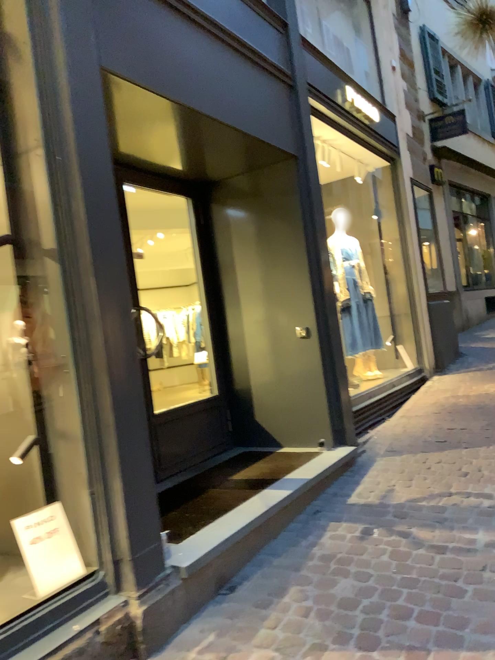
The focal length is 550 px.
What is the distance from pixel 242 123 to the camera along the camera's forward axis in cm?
356

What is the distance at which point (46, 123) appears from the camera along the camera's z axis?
2.29 m

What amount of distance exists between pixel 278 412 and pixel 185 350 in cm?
99

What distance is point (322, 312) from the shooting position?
4.17 metres

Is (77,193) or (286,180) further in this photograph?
(286,180)

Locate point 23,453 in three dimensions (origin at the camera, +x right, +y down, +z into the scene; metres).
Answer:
(-1.03, 0.61, 2.53)

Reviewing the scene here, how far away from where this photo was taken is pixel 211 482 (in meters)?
3.63

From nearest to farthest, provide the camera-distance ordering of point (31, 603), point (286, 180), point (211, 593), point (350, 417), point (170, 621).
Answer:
1. point (31, 603)
2. point (170, 621)
3. point (211, 593)
4. point (286, 180)
5. point (350, 417)

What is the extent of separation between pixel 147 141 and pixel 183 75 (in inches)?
19.3

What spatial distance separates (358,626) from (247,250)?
294cm

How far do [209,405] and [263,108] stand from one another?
2265 millimetres

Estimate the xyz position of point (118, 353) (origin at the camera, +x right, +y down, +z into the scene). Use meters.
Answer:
(-0.54, 0.13, 2.29)

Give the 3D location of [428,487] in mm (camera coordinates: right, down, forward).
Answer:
(1100, 996, 3309)

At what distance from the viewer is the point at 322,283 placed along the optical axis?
418 cm

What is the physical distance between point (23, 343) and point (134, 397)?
0.61 m

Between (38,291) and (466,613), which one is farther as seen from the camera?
(38,291)

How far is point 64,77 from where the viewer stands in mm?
2279

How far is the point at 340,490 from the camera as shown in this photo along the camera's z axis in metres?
3.49

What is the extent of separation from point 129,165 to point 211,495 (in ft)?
7.38

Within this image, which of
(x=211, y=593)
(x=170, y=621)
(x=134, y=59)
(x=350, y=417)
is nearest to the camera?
(x=170, y=621)

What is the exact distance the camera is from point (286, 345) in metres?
4.30

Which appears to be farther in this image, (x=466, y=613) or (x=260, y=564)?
(x=260, y=564)

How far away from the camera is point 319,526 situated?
9.90ft
